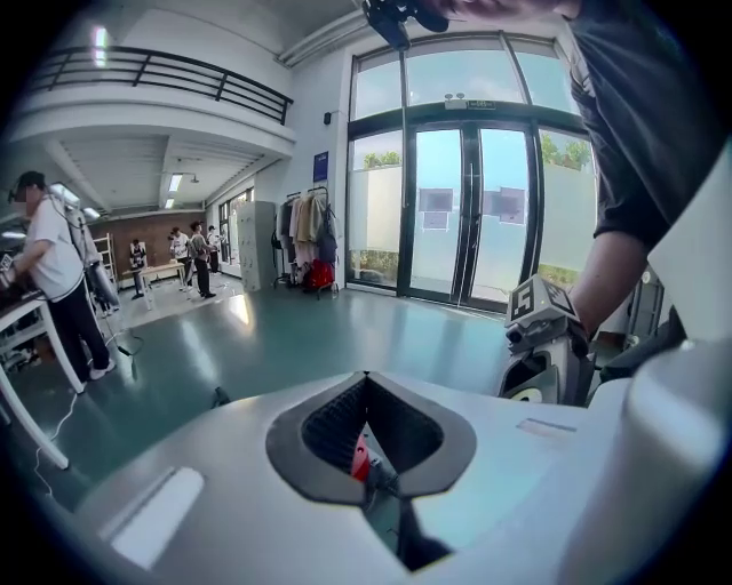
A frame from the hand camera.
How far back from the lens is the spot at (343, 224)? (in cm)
242.2 cm
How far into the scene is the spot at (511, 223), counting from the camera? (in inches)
58.9 in
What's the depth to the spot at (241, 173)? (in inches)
117.7 in
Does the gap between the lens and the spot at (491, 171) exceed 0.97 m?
yes
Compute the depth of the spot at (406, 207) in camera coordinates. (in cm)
200.1 cm
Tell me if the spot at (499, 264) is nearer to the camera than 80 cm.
no
